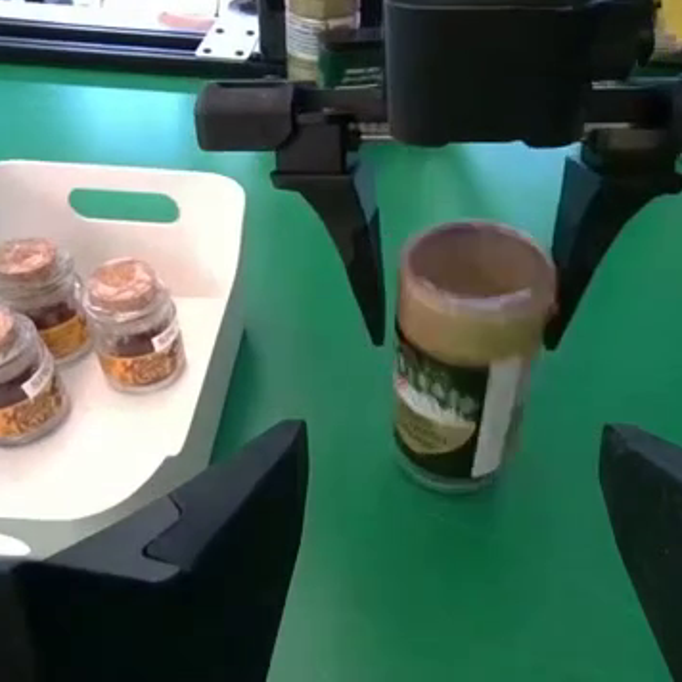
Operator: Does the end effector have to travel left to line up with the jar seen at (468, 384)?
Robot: no
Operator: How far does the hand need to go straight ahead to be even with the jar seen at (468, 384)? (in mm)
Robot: 114mm
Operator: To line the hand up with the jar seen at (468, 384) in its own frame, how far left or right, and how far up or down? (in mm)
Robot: right: 21mm, then down: 37mm
